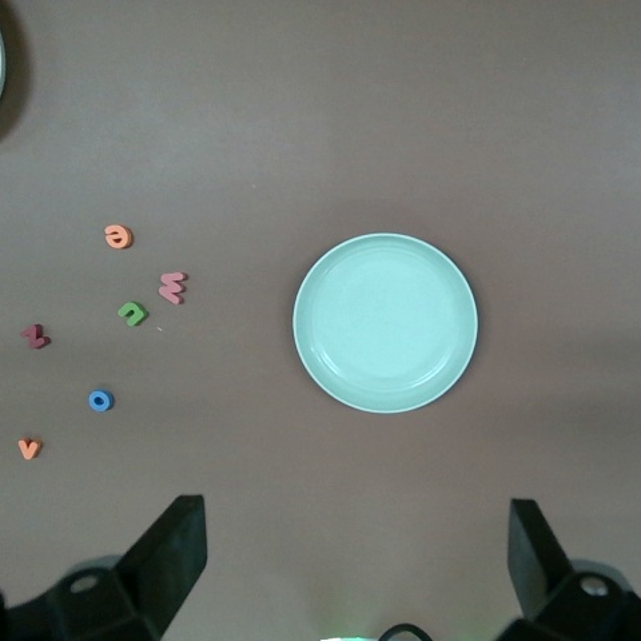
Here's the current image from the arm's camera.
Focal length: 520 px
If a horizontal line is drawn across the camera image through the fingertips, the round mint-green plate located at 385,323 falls above it.
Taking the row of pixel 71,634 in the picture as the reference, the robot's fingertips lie above it.
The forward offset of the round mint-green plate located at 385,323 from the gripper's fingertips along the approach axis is 0.417 metres.
